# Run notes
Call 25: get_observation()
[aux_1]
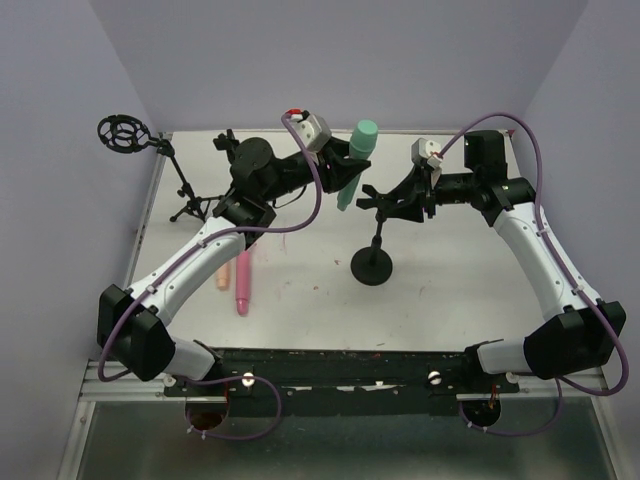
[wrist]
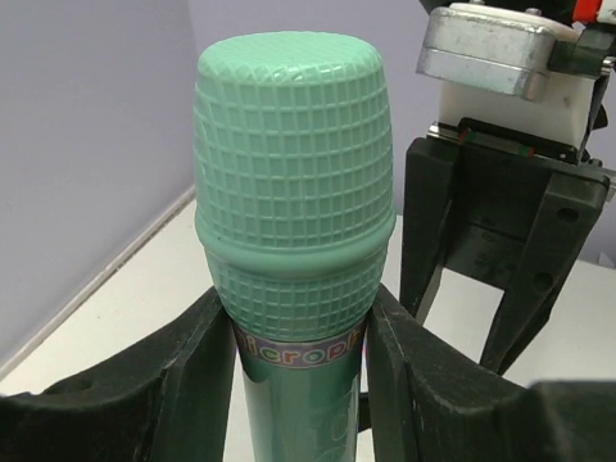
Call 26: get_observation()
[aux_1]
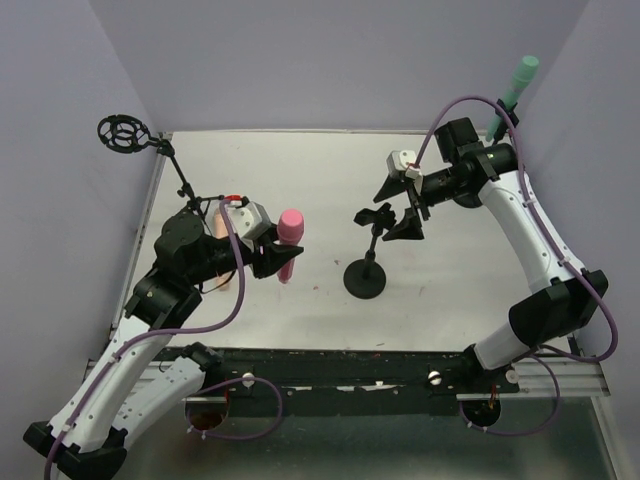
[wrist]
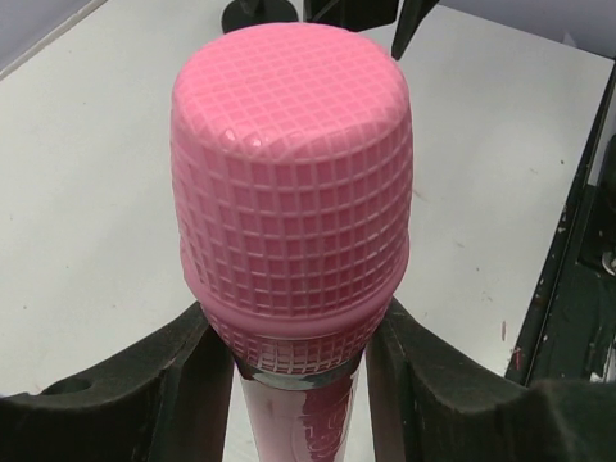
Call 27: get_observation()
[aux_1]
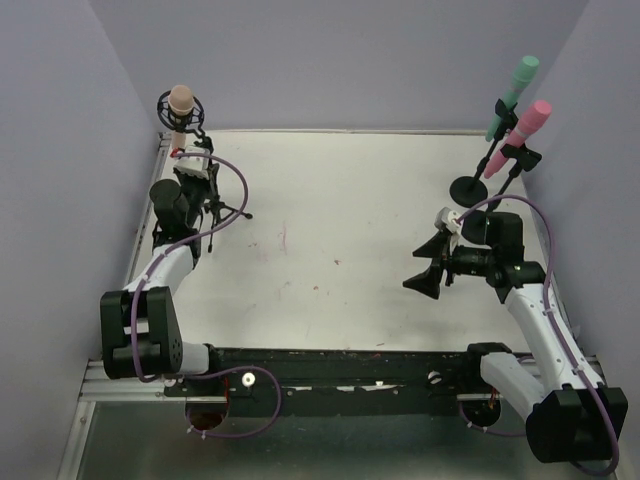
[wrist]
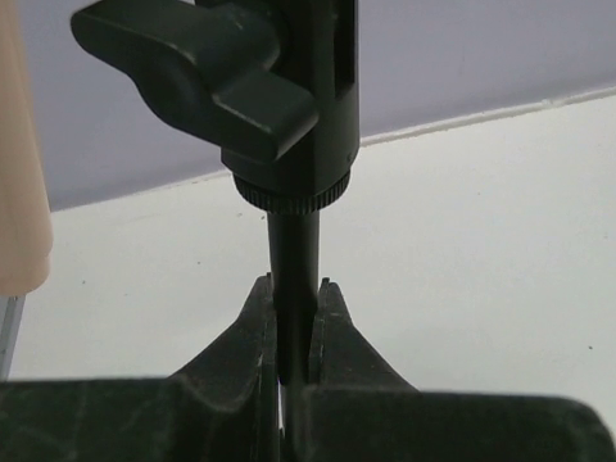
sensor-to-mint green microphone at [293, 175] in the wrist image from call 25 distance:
9.4 centimeters
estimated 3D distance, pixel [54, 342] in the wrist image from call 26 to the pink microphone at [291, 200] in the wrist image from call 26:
47.5 centimeters
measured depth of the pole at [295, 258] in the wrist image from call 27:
11.0 centimeters
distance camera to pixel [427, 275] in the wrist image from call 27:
41.9 centimeters
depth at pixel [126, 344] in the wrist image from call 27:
40.9 centimeters
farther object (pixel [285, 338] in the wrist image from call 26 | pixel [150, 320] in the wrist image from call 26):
pixel [150, 320] in the wrist image from call 26
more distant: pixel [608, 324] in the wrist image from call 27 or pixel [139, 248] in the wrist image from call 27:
pixel [139, 248] in the wrist image from call 27
